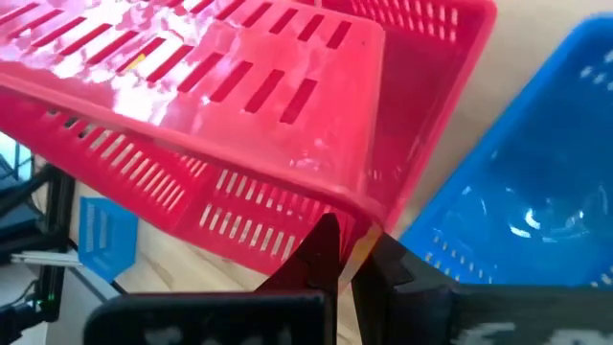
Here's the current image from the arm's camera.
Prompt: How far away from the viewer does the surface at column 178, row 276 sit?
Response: Looks like 60.4 cm.

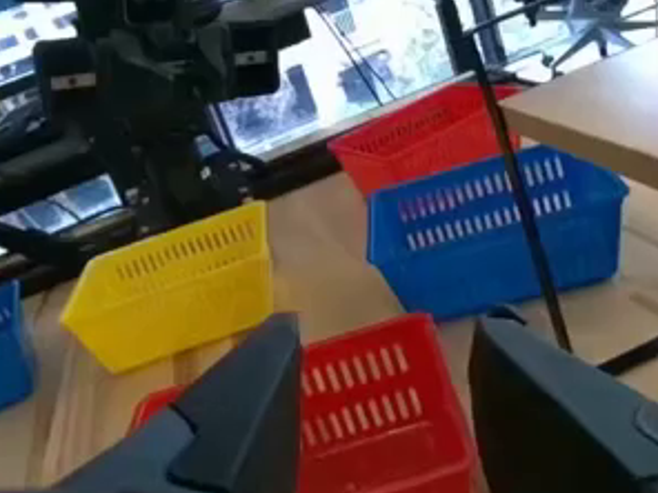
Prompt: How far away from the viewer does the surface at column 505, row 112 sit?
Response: Looks like 31.3 cm.

